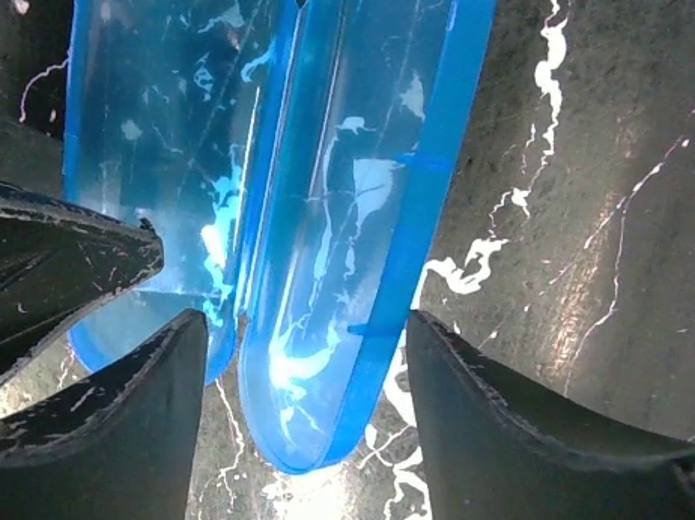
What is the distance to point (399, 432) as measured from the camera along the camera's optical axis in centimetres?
22.4

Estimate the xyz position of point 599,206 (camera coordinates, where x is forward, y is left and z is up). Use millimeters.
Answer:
(188, -78, 17)

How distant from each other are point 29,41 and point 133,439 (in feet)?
0.485

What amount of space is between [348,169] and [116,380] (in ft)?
0.364

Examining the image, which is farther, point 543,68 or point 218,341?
point 218,341

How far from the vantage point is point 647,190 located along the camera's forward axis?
0.185 m

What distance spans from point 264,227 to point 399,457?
0.104 m

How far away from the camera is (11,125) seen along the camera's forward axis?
6.37 inches

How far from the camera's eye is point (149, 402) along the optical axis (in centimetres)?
9.3

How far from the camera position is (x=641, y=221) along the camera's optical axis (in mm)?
189

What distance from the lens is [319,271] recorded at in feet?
0.658

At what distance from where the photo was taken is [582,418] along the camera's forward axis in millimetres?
84

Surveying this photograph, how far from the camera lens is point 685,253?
0.192 m

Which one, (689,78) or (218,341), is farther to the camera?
(218,341)

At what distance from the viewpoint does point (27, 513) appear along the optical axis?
0.054m

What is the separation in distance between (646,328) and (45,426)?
19.0 cm

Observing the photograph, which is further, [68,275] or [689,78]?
[689,78]

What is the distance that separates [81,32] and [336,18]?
0.255 ft

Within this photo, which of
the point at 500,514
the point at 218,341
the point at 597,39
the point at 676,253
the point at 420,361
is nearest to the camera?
the point at 500,514

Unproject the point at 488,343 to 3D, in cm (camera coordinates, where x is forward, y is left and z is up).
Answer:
(20.8, -4.8, -2.9)

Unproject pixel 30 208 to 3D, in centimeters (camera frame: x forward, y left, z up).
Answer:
(12.2, 6.8, 1.1)

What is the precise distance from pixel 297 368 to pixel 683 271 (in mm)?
133

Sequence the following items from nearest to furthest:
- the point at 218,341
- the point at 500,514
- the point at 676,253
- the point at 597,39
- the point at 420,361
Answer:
the point at 500,514, the point at 420,361, the point at 597,39, the point at 676,253, the point at 218,341
